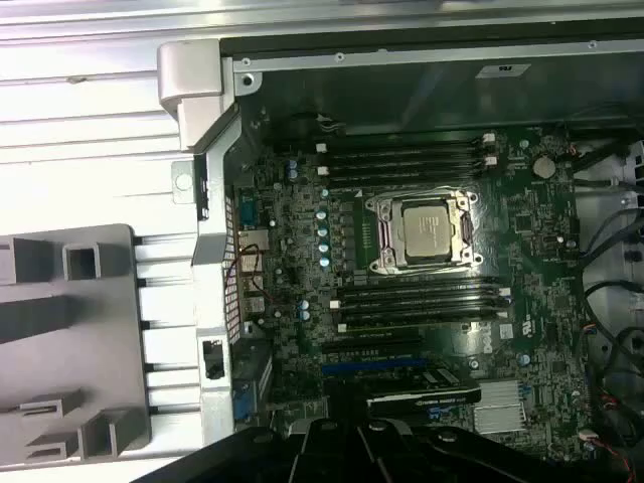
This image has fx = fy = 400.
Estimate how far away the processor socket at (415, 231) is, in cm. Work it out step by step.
Actual span: about 8.4 cm
Opposite edges: (378, 234), (472, 228)
Span in pixels = sqrt((472 - 378)^2 + (234 - 228)^2) = 94 px
Depth = focal length * actual span / span in pixels = 400 * 8.4 / 94 = 35.7 cm
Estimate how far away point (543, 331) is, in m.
0.359
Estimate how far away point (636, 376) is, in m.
0.354
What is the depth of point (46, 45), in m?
0.377
